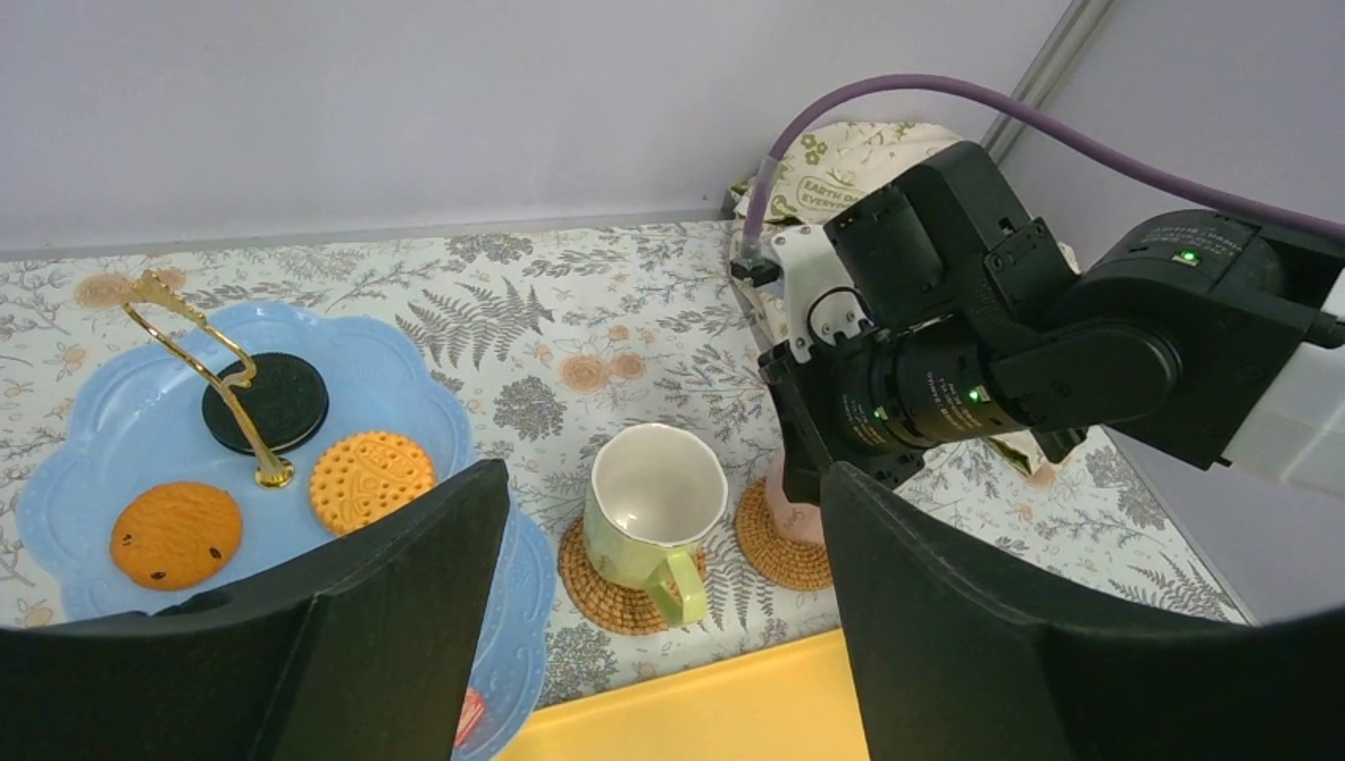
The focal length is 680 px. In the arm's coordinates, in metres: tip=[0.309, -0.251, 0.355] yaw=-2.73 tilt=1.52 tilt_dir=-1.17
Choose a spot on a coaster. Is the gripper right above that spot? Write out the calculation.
Coaster: at (619, 609)
Spot straight below the gripper: (550, 746)
Offset right in the image: about 0.038 m
Offset up in the image: about 0.087 m
Image right, in the arm's axes = (cos(yaw), sin(yaw)) = (cos(-2.73), sin(-2.73)) = (-0.916, -0.400)
Image up, in the arm's axes = (-sin(yaw), cos(yaw)) = (0.400, -0.916)
Move = offset right * image right + offset up * image up = 0.038 * (-0.916, -0.400) + 0.087 * (0.400, -0.916) = (0.000, -0.095) m
Goal = tip + move = (0.309, -0.251) + (0.000, -0.095) = (0.309, -0.346) m
Distance to move = sqrt(0.000^2 + (-0.095)^2) = 0.095 m
Lined up (within 0.02 m)? 0.095 >= 0.02, so no
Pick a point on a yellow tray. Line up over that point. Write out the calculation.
Yellow tray: at (758, 706)
Spot straight below the gripper: (550, 746)
Offset right in the image: about 0.136 m
Offset up in the image: about 0.029 m
Image right, in the arm's axes = (cos(yaw), sin(yaw)) = (cos(-2.73), sin(-2.73)) = (-0.916, -0.400)
Image up, in the arm's axes = (-sin(yaw), cos(yaw)) = (0.400, -0.916)
Move = offset right * image right + offset up * image up = 0.136 * (-0.916, -0.400) + 0.029 * (0.400, -0.916) = (-0.113, -0.081) m
Goal = tip + move = (0.309, -0.251) + (-0.113, -0.081) = (0.196, -0.332) m
Distance to move = sqrt((-0.113)^2 + (-0.081)^2) = 0.139 m
Lined up before moving (within 0.02 m)? 0.139 >= 0.02, so no
